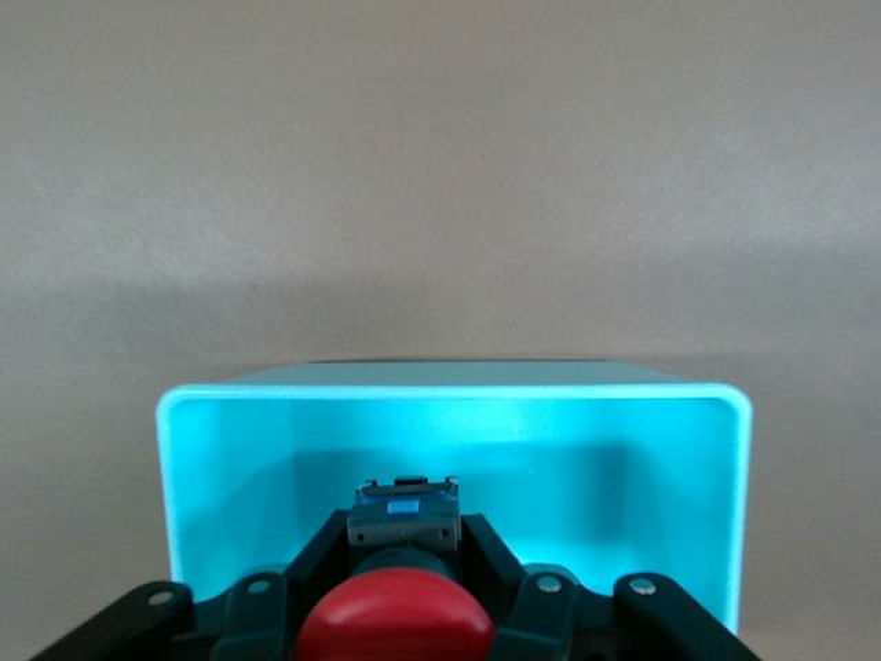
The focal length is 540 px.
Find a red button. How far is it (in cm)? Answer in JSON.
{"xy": [395, 620], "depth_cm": 9.5}
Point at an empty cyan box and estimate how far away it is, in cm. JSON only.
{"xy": [454, 449], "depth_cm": 19.8}
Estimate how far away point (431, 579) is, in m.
0.101
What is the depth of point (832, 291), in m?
0.186
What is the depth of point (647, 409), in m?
0.183
